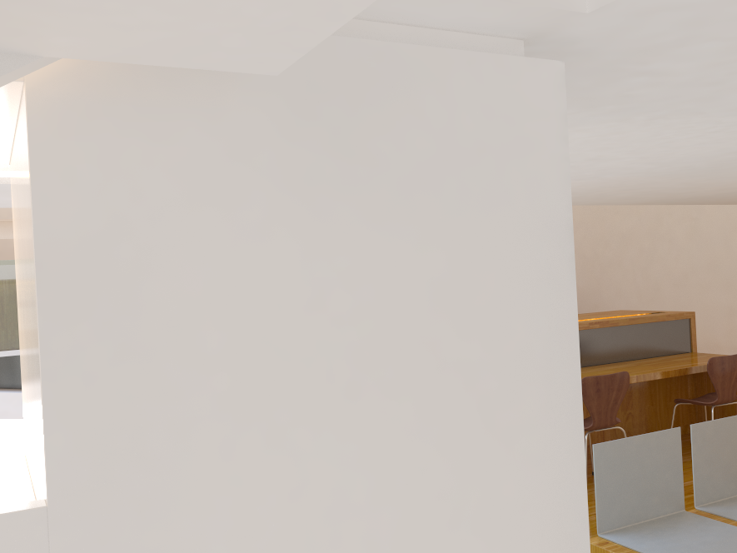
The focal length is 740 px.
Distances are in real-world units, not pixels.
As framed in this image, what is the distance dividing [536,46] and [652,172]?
125cm

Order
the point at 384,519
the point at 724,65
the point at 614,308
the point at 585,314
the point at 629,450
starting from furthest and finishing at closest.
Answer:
the point at 614,308 > the point at 585,314 > the point at 629,450 > the point at 724,65 > the point at 384,519

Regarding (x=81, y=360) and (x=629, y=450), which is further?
(x=629, y=450)

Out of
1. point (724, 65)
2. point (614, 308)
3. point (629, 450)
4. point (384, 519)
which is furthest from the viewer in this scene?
point (614, 308)

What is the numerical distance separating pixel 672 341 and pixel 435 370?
5522 mm

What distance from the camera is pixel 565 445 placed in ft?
2.27

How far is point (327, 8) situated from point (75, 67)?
206mm

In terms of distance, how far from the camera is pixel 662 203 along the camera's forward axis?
2892 millimetres

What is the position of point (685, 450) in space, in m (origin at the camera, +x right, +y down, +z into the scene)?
(2.20, 1.21, 5.12)

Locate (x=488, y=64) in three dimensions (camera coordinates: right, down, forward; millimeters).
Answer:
(107, -190, 661)

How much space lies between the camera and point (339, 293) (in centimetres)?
59

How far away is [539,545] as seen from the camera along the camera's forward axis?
674 millimetres

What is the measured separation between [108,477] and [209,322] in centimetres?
13

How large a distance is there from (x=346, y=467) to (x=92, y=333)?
0.22 meters

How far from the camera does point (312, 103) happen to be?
0.58m

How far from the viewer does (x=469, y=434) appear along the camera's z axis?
2.11 feet

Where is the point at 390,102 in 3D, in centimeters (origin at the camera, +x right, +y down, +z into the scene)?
(2, -14, 61)

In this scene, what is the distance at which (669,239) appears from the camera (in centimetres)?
766

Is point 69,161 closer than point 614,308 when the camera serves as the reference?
Yes

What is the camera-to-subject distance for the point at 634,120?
1.16 metres

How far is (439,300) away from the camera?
631mm

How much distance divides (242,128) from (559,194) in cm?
31

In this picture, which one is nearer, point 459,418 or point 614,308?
point 459,418
